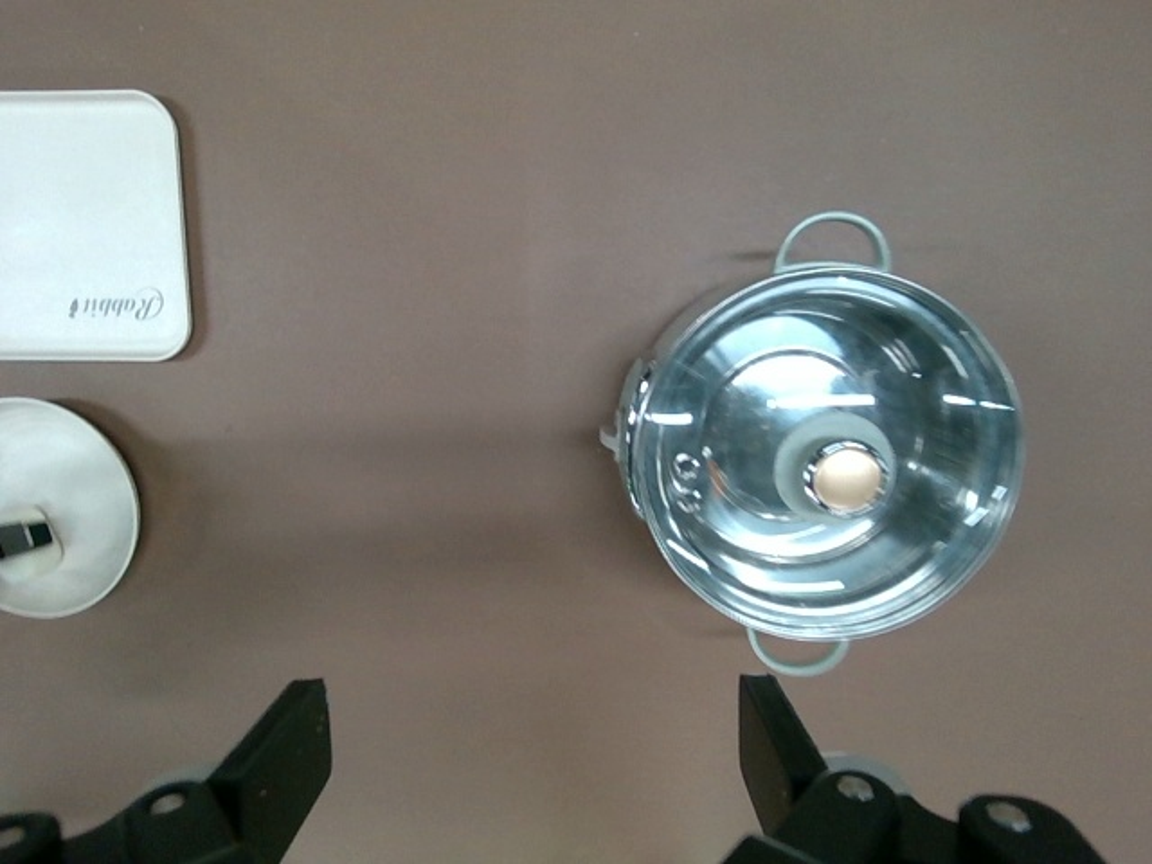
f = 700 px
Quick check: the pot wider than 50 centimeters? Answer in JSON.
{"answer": false}
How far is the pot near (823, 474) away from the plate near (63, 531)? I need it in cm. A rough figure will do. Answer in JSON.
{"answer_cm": 66}
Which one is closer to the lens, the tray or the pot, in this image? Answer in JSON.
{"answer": "pot"}
